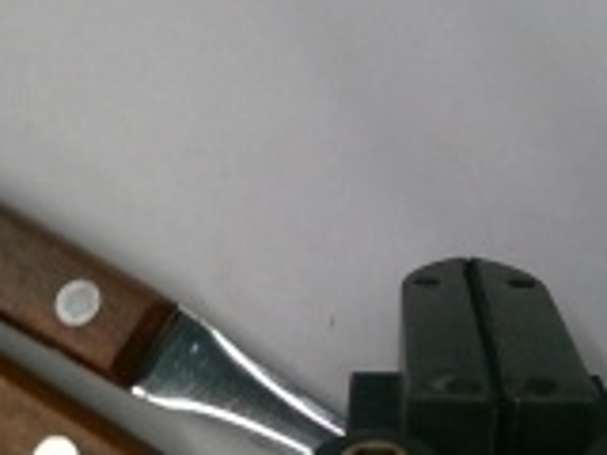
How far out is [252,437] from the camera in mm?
107

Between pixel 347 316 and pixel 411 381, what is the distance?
3.7 centimetres

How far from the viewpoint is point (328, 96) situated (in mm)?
124

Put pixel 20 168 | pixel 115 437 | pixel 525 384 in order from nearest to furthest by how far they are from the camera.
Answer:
pixel 525 384 → pixel 115 437 → pixel 20 168

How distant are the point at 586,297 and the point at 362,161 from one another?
37 mm

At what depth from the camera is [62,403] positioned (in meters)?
0.103

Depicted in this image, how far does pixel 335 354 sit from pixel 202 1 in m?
0.060

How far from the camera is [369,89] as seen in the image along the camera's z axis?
0.124 meters

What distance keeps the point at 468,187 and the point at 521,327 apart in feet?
0.127

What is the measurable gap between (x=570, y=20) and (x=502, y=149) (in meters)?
0.025

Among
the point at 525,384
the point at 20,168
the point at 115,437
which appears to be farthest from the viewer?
the point at 20,168

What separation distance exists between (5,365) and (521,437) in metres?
0.067

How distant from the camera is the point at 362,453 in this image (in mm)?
69

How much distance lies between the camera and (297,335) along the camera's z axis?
111 millimetres

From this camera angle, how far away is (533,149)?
0.387 ft

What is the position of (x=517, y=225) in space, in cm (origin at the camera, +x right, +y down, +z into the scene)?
(3.0, 0.0, 11.4)

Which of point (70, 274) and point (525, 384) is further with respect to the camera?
point (70, 274)

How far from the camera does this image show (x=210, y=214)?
0.391 ft

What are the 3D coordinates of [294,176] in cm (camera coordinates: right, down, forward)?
(-0.1, -0.7, 12.0)

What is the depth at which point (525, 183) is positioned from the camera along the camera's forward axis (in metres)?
0.116

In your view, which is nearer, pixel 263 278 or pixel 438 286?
pixel 438 286

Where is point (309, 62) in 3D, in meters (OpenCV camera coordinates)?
(0.001, -0.025, 0.127)

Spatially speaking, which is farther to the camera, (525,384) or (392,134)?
(392,134)
